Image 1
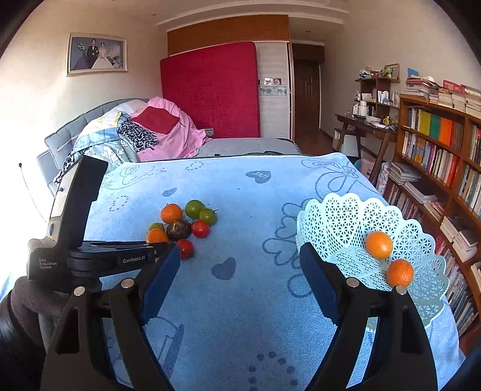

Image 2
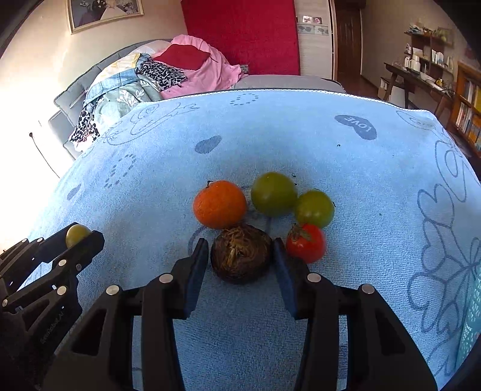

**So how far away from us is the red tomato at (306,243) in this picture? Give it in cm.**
10 cm

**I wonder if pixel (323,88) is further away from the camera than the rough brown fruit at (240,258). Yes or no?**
Yes

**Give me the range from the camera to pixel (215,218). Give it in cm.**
12 cm

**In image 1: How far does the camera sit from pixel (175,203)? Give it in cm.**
37 cm

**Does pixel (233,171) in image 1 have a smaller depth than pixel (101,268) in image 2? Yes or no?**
No

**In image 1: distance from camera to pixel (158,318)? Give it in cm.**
16 cm

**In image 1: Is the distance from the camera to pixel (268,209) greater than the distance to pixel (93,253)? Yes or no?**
Yes

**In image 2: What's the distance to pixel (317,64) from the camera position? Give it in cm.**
225 cm

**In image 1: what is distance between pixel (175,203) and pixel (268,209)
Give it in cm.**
19 cm

